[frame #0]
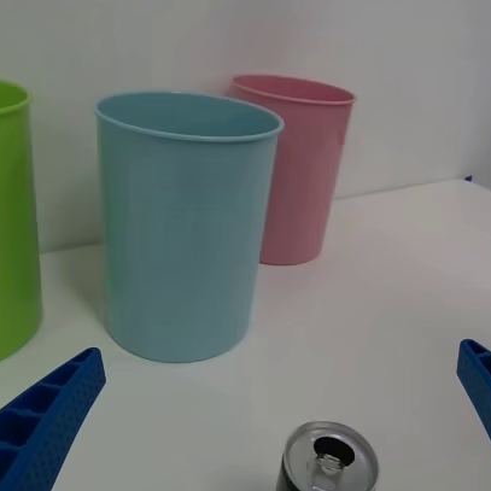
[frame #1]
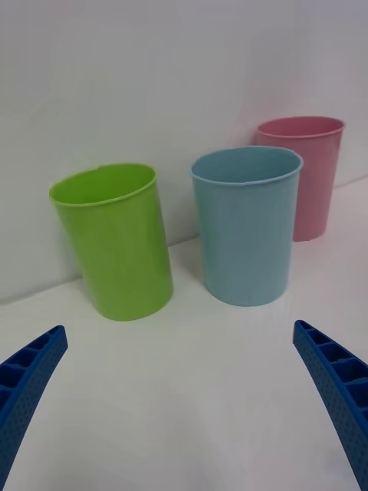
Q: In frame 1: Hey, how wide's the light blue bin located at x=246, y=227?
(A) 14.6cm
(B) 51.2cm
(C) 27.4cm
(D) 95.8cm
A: (A) 14.6cm
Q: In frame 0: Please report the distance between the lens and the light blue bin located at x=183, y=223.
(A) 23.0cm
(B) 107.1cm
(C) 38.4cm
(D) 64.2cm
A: (C) 38.4cm
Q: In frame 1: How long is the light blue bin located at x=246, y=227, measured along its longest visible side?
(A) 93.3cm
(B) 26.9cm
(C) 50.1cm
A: (B) 26.9cm
